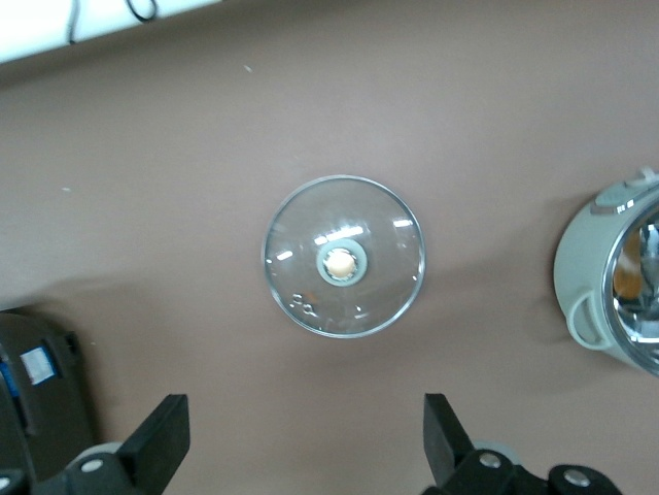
Should you shift left or right to be lined up with the lid seen at (344, 256)?
Right.
